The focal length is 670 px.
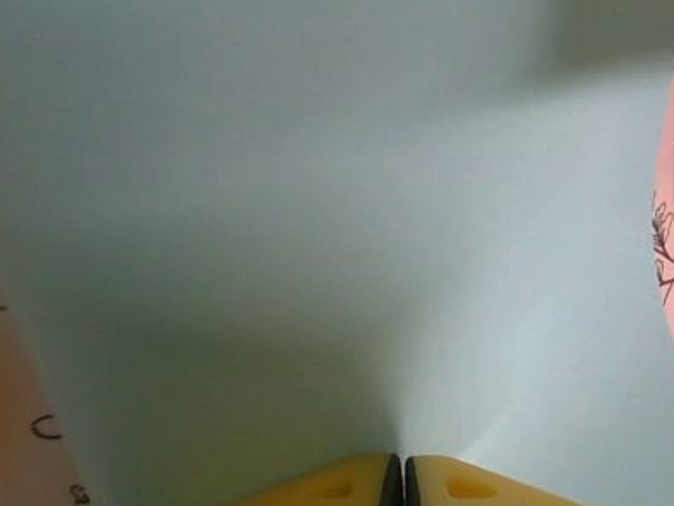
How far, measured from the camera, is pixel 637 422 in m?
0.122

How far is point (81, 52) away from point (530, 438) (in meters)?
0.086

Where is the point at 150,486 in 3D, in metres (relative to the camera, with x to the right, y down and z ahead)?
(-0.021, 0.026, 0.077)

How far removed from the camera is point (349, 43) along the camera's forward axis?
0.261 feet

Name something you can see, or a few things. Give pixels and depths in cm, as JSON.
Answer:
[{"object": "square sheet", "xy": [349, 168], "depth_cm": 8.3}]

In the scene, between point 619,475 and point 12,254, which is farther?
point 619,475

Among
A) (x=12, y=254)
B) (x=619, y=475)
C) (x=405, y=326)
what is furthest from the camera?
(x=619, y=475)

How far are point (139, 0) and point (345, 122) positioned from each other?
27 mm

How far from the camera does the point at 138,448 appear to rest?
0.076 meters

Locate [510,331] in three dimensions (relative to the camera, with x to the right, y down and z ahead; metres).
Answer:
(0.027, 0.012, 0.101)

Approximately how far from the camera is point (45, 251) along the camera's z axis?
67 mm

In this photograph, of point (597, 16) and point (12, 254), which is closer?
point (12, 254)

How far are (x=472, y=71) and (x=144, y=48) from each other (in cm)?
4.3

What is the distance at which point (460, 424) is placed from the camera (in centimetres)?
9.9

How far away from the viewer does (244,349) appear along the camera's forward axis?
8.0cm

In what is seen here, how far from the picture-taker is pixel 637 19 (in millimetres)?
105

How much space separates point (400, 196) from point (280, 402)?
3.0 cm

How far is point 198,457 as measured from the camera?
7.9 centimetres
